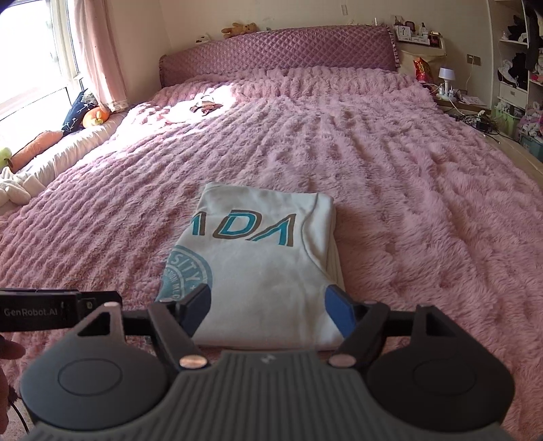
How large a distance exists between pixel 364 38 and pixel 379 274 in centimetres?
198.1

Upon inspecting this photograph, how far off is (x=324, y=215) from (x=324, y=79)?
148.8 centimetres

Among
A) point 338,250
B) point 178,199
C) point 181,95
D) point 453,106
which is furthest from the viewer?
point 181,95

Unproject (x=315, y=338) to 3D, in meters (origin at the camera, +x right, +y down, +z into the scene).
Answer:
(0.047, 0.109, 0.234)

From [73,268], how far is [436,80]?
226.6 cm

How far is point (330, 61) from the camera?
1.59 meters

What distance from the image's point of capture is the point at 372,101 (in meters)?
1.12

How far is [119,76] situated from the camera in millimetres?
1322

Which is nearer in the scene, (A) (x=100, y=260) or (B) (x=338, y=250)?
(B) (x=338, y=250)

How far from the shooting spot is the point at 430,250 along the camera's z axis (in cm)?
30.6

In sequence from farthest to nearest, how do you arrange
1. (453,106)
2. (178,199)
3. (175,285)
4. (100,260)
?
(453,106), (178,199), (100,260), (175,285)

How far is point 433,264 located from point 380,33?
6.564ft

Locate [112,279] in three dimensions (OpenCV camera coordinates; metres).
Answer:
(-0.263, 0.086, 0.365)

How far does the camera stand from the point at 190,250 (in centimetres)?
35.8

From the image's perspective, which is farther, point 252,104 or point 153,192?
point 252,104

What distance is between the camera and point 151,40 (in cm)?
165.0

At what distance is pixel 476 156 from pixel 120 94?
6.467 feet

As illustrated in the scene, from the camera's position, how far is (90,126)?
1.33 m

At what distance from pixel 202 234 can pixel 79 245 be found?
326mm

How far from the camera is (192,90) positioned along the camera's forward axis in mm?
1614

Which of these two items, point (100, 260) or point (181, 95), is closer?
point (100, 260)

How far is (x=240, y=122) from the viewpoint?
3.339 feet

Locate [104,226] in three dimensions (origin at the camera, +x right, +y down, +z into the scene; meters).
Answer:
(-0.375, -0.004, 0.497)
